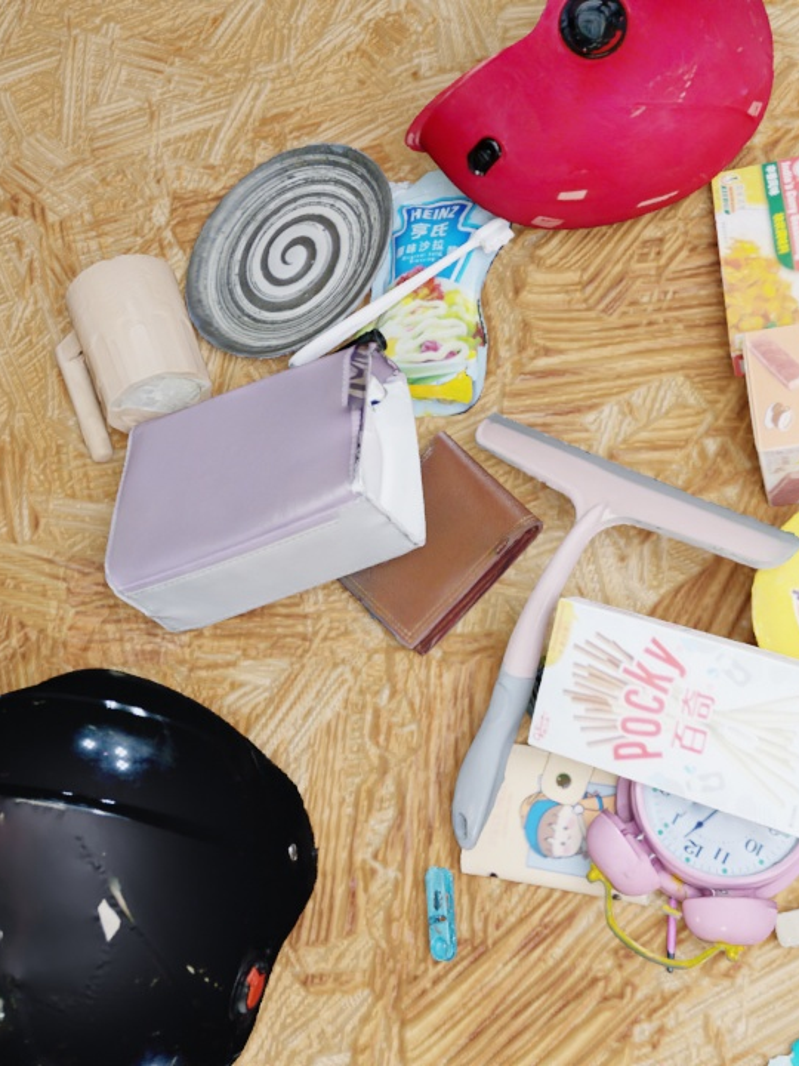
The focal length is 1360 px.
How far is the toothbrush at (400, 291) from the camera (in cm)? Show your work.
Edge pixels: (295, 367), (510, 226)
Actual size across the line of sight ~ 17.6 cm
Size in pixels = sqrt((510 - 295)**2 + (367 - 226)**2) = 257 px
Distance = focal length * actual size / size in pixels = 1360 * 17.6 / 257 = 93.1 cm
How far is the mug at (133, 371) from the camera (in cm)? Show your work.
Edge pixels: (97, 262), (150, 419)
Actual size across the line of sight ~ 12.2 cm
Size in pixels = sqrt((150 - 97)**2 + (419 - 262)**2) = 166 px
Distance = focal length * actual size / size in pixels = 1360 * 12.2 / 166 = 100.0 cm
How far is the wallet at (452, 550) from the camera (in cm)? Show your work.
Edge pixels: (494, 478), (369, 613)
Actual size across the line of sight ~ 12.1 cm
Size in pixels = sqrt((494 - 369)**2 + (613 - 478)**2) = 184 px
Distance = focal length * actual size / size in pixels = 1360 * 12.1 / 184 = 89.4 cm
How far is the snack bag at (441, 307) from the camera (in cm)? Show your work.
Edge pixels: (441, 171), (422, 415)
Actual size across the line of sight ~ 17.2 cm
Size in pixels = sqrt((441 - 422)**2 + (415 - 171)**2) = 245 px
Distance = focal length * actual size / size in pixels = 1360 * 17.2 / 245 = 95.5 cm
